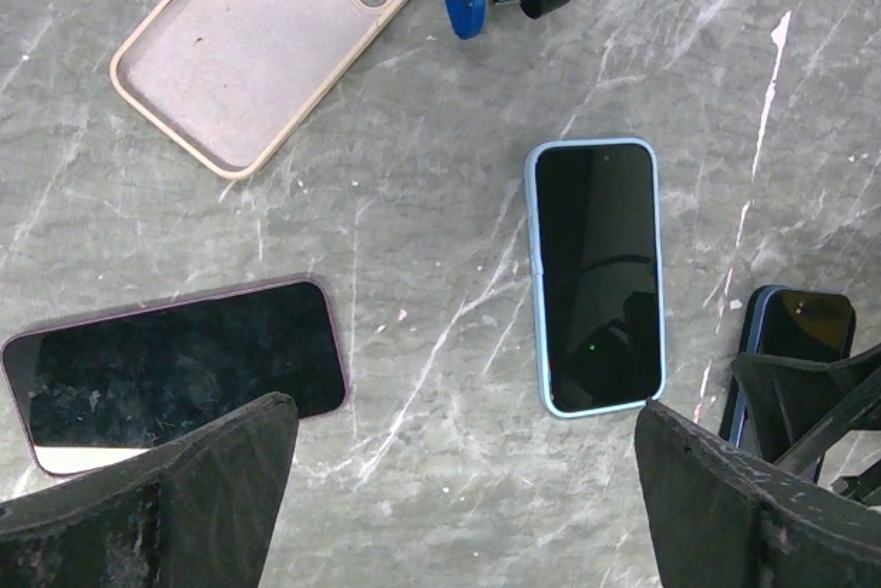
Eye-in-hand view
To keep a napkin apart from the phone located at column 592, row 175, which side of the photo, left or right, should it be placed on? Left.
If the camera swivels sideways, in which direction, left or right, does the phone get centred before it is lost? Right.
